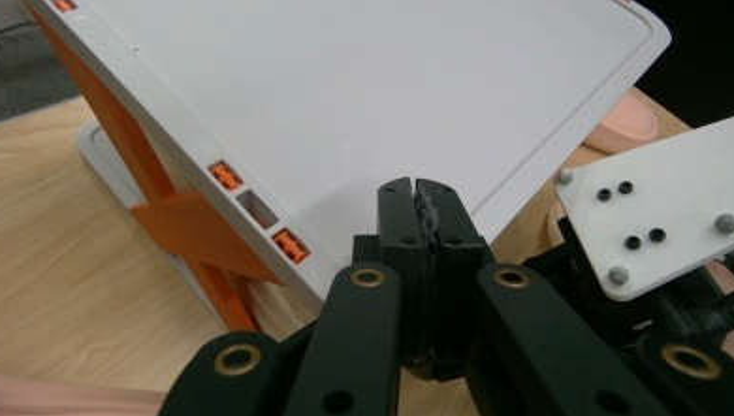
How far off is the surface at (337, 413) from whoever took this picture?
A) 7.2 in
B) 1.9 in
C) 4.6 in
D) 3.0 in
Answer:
B) 1.9 in
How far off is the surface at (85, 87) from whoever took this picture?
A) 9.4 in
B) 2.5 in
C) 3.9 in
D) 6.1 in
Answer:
D) 6.1 in
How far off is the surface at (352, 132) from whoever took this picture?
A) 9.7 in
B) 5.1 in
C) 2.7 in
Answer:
B) 5.1 in
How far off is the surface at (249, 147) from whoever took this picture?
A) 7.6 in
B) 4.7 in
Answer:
B) 4.7 in
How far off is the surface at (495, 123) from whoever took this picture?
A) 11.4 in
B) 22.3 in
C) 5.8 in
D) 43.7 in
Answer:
C) 5.8 in
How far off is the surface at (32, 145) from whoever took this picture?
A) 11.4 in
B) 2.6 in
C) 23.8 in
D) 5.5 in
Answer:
A) 11.4 in
